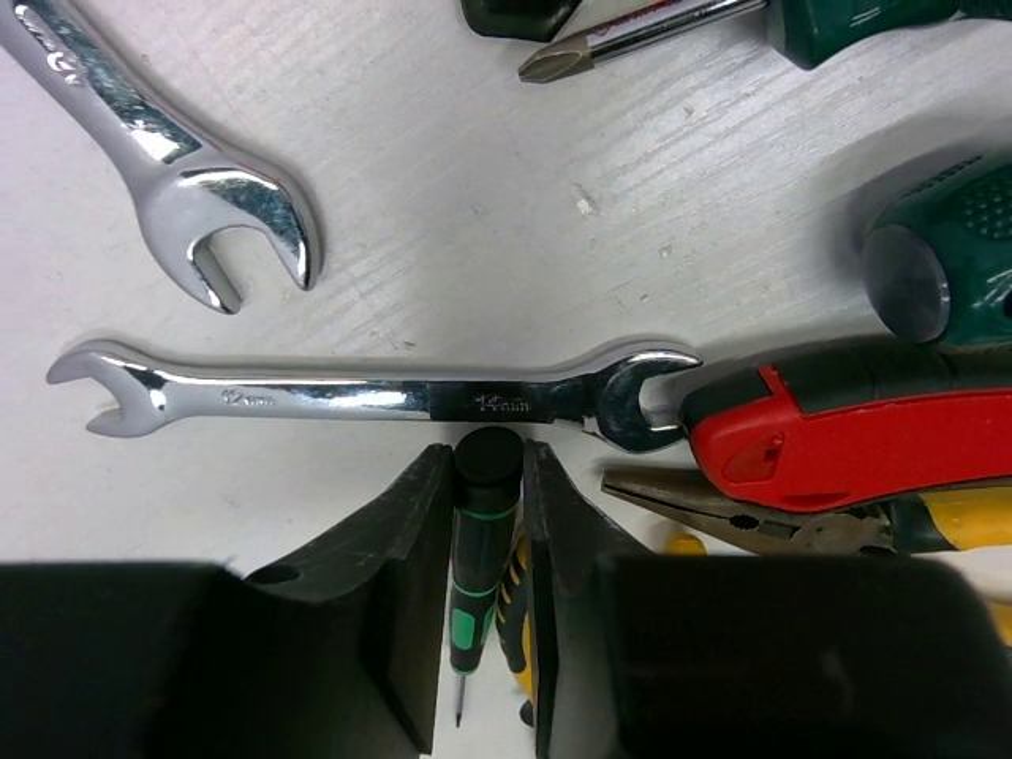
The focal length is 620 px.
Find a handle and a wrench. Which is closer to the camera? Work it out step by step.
Handle: pixel (48, 35), depth: about 10.0 cm
Wrench: pixel (589, 394), depth: about 13.9 cm
Depths: 10.0 < 13.9
Answer: handle
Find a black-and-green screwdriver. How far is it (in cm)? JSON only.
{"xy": [810, 30], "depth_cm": 8.3}
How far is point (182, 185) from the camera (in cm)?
11.2
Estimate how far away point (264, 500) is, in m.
0.163
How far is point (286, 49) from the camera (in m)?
0.103
